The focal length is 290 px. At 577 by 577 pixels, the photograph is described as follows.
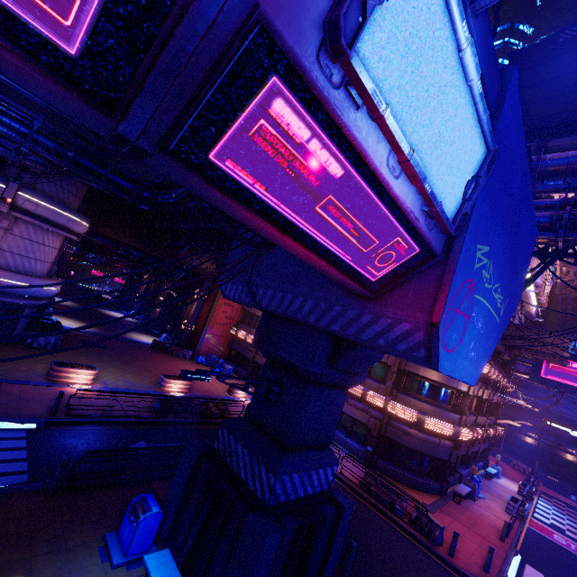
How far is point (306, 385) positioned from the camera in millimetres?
8047

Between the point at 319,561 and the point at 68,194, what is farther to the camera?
the point at 68,194

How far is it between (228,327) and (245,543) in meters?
28.3

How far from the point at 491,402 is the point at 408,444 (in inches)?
672

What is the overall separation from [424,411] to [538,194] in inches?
558

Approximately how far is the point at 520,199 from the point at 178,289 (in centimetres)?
3793

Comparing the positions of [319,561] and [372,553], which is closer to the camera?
[319,561]

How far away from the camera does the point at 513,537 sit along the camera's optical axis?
55.6ft

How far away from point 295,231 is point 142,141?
2.11 metres

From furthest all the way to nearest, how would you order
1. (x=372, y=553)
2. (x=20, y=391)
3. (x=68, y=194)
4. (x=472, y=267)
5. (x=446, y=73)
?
1. (x=68, y=194)
2. (x=20, y=391)
3. (x=372, y=553)
4. (x=472, y=267)
5. (x=446, y=73)

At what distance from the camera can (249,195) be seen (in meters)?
3.47

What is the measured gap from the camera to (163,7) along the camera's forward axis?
2096 mm

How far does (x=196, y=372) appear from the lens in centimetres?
665

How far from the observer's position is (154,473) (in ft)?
37.0

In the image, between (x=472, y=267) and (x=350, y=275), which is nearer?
(x=350, y=275)

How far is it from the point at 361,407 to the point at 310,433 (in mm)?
15166

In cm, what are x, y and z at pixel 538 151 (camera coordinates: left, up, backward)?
(-1102, 602, -1271)

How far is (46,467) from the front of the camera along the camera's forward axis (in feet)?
32.6

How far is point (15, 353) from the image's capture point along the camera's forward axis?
1739 cm

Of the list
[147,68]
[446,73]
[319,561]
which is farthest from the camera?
[319,561]

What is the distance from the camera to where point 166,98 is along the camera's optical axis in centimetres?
246

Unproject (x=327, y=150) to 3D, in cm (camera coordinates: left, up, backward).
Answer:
(-44, 157, -327)

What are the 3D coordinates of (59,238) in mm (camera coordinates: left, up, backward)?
(15111, 3295, -19000)
